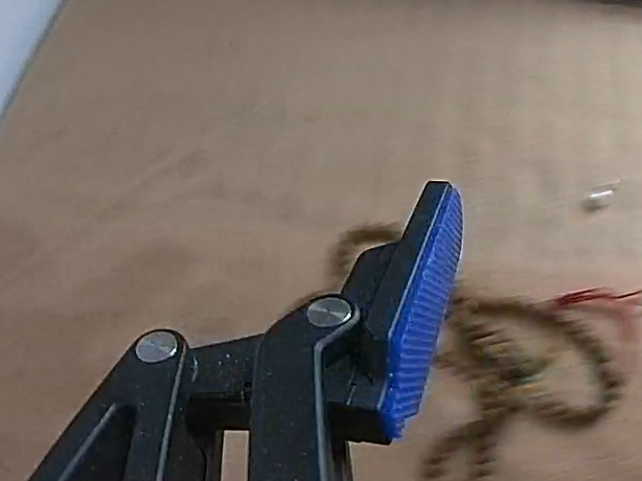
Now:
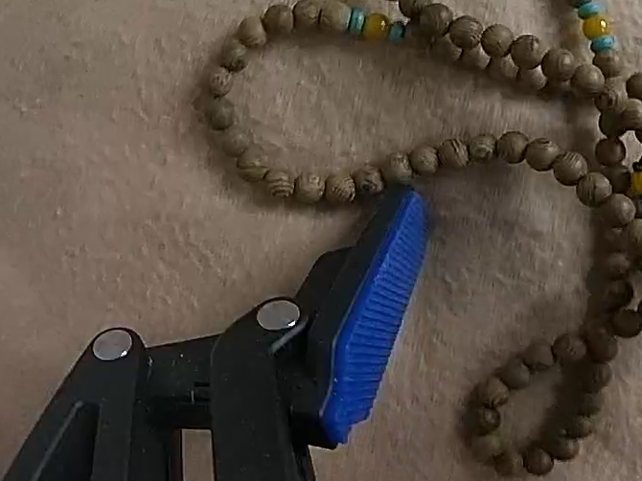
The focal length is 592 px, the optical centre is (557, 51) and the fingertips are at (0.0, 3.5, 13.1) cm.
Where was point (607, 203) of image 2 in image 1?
[471, 367]
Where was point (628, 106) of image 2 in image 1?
[470, 321]
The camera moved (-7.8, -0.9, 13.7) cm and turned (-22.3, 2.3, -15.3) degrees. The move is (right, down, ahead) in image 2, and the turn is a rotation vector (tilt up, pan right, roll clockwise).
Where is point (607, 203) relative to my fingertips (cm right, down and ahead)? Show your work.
In image 1: (471, 367)
Lens distortion: too large to triangulate
Estimated depth ~ 12.4 cm
Right of the camera = (x - centre x) * depth / focal length = (607 - 557) * 12.4 / 592 = 1.0 cm
Down from the camera = (y - centre y) * depth / focal length = (203 - 51) * 12.4 / 592 = 3.2 cm
Offset = (right, down, depth) - fingertips = (1.0, 3.2, 12.4) - (0.0, 3.5, 13.1) = (1.0, -0.3, -0.7) cm
Would the fingertips close on that exact spot? yes
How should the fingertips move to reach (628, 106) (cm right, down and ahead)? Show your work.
In image 1: (470, 321)
Lens distortion: too large to triangulate
Estimated depth ~ 12.7 cm
Right of the camera = (x - centre x) * depth / focal length = (628 - 557) * 12.7 / 592 = 1.5 cm
Down from the camera = (y - centre y) * depth / focal length = (106 - 51) * 12.7 / 592 = 1.2 cm
Offset = (right, down, depth) - fingertips = (1.5, 1.2, 12.7) - (0.0, 3.5, 13.1) = (1.5, -2.3, -0.4) cm
Would the fingertips close on that exact spot? no
